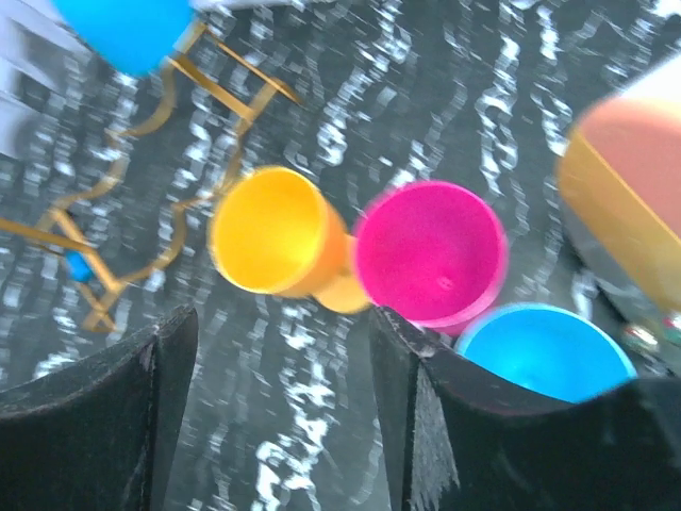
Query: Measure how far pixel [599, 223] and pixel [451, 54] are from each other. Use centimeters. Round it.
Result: Somewhere around 26 centimeters.
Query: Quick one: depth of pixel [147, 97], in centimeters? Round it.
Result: 59 centimeters or so.
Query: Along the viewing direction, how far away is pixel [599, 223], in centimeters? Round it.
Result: That's 28 centimeters.
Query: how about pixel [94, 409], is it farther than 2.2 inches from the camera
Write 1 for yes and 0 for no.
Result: 1
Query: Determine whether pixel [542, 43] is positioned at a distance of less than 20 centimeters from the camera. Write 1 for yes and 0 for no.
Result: 0
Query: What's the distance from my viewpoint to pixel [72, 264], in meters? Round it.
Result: Pixel [72, 264] sits about 0.54 meters away.
